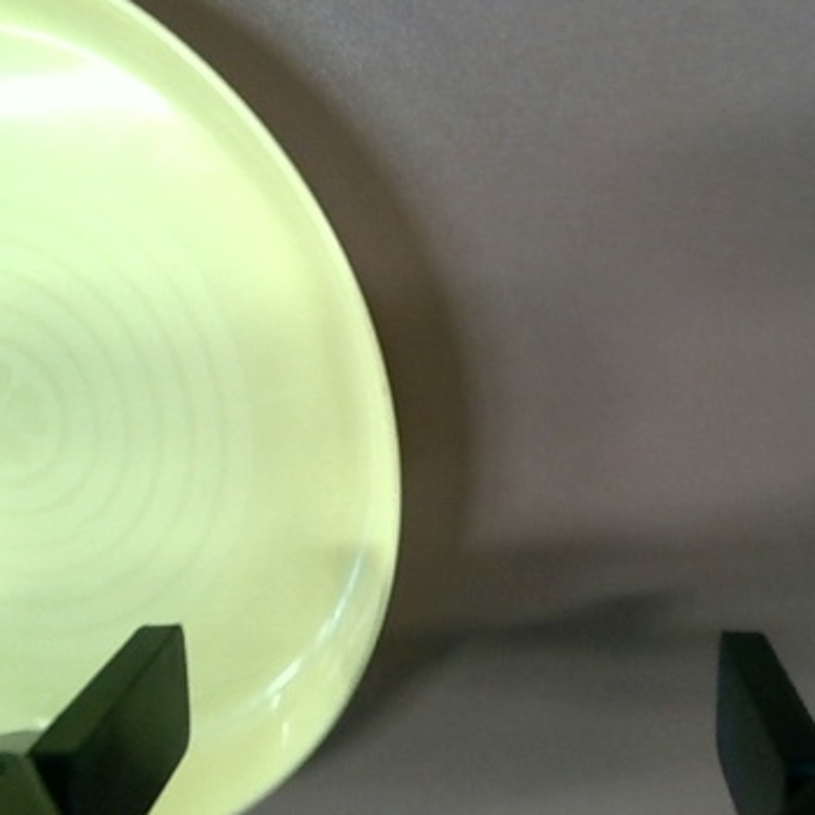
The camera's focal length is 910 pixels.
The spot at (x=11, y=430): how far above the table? 0.0 inches
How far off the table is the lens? 6.1 inches
